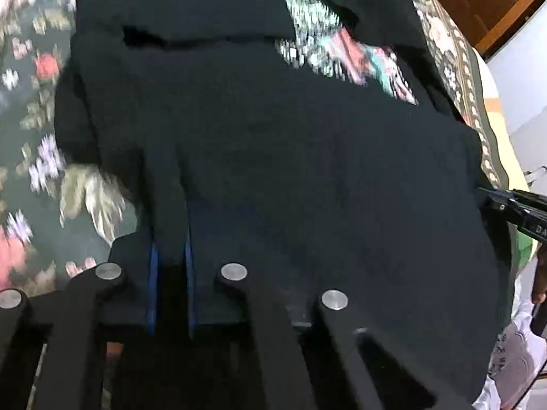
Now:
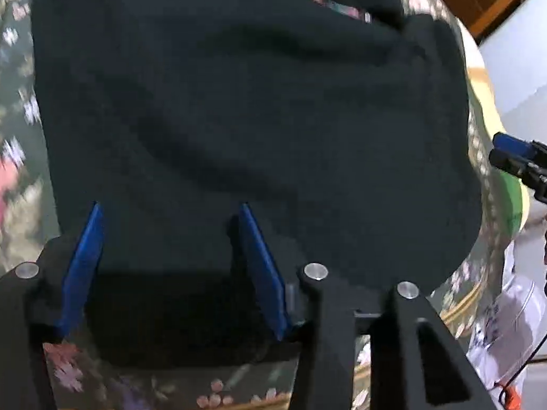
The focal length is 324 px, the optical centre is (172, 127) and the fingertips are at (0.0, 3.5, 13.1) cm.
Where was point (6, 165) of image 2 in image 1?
[10, 241]
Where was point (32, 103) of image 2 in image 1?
[38, 167]
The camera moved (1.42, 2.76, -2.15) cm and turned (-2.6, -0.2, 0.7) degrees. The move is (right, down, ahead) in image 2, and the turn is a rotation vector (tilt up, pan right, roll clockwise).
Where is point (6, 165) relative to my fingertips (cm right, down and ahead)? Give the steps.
Same point in image 1: (10, 241)
Lens distortion: too large to triangulate
Estimated depth: about 15.3 cm
Right of the camera: about -8.8 cm
Down from the camera: about 2.0 cm
Offset = (right, down, depth) - fingertips = (-8.8, 2.0, 15.3) - (0.0, 3.5, 13.1) = (-8.8, -1.5, 2.2) cm
Would the fingertips close on that exact spot? no
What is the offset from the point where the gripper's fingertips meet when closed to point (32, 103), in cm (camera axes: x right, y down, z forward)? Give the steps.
Same point in image 1: (38, 167)
Lens distortion: too large to triangulate
Estimated depth: about 17.2 cm
Right of the camera: about -8.0 cm
Down from the camera: about -1.4 cm
Offset = (right, down, depth) - fingertips = (-8.0, -1.4, 17.2) - (0.0, 3.5, 13.1) = (-8.0, -4.9, 4.1) cm
Would the fingertips close on that exact spot? no
